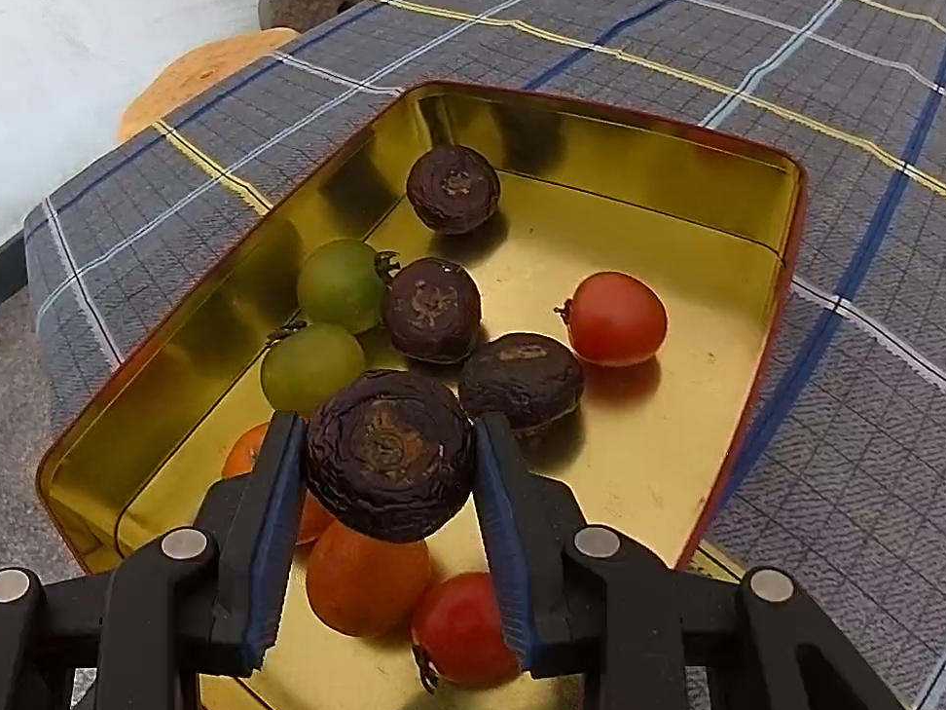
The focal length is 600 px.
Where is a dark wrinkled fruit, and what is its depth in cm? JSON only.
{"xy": [388, 451], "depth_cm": 11.0}
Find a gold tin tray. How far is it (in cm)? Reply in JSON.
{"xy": [691, 209], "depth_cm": 21.9}
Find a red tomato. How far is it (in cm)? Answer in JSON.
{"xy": [615, 319], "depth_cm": 18.0}
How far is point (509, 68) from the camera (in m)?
0.35
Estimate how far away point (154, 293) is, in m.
0.29
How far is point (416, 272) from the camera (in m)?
0.21
